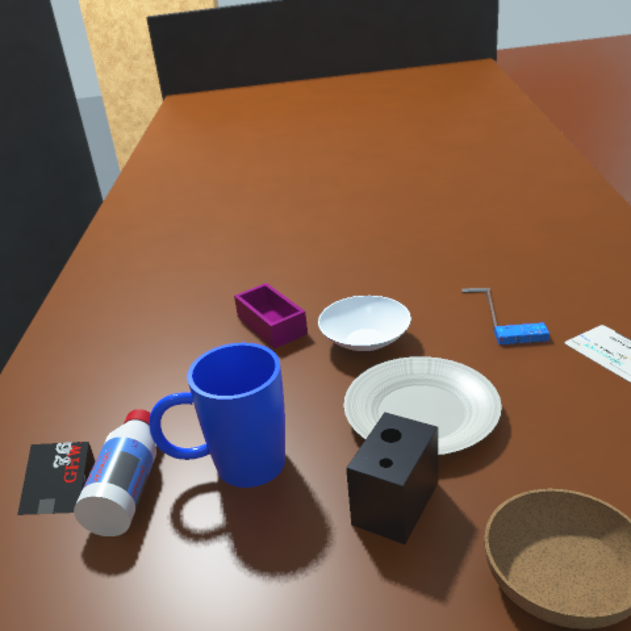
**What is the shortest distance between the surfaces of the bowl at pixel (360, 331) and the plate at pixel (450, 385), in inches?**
0.7 in.

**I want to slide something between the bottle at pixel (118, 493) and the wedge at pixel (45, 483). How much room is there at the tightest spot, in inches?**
0.6 in.

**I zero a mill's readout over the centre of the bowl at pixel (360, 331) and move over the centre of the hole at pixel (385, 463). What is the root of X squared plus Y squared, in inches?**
9.8 in.

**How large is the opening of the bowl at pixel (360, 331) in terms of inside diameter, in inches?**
3.7 in.

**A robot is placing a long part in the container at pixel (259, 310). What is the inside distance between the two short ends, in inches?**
3.0 in.

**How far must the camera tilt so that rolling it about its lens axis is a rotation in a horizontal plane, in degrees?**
58 deg.

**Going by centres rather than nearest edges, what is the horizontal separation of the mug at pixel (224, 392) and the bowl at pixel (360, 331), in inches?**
8.2 in.

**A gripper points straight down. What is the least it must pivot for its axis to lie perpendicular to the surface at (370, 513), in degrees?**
90 deg.

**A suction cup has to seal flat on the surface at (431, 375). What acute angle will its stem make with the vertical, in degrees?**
24 deg.

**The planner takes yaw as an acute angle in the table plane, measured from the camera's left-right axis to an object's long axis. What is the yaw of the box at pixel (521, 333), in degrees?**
1 deg.

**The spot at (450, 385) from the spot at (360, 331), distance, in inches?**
5.3 in.

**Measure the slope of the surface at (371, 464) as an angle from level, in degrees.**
0 deg.

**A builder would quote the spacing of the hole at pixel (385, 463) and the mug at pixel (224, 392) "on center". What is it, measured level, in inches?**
5.4 in.

